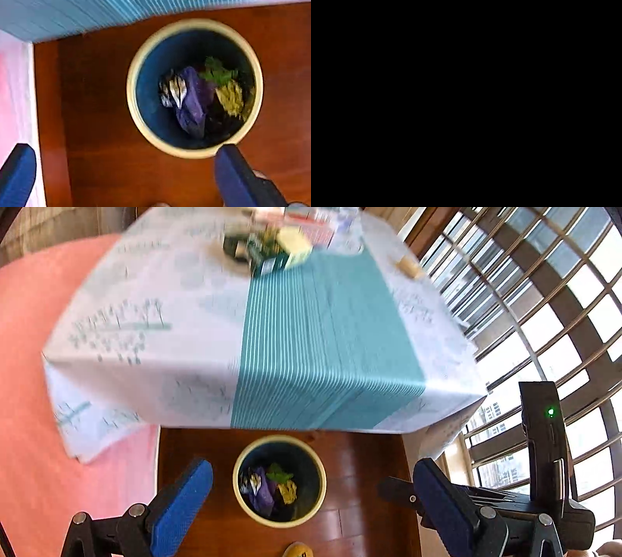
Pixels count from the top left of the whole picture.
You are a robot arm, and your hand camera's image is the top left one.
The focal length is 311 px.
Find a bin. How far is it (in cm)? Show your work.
Position in the image: (142, 118)
Endpoints: (194, 18), (194, 158)
Apparent span = 158 - 18 = 140 px
Actual span ≈ 24.4 cm
Depth = focal length · actual span / apparent span = 311 · 24.4 / 140 = 54.2 cm
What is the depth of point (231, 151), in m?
0.107
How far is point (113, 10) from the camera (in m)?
0.245
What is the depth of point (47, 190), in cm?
58.3
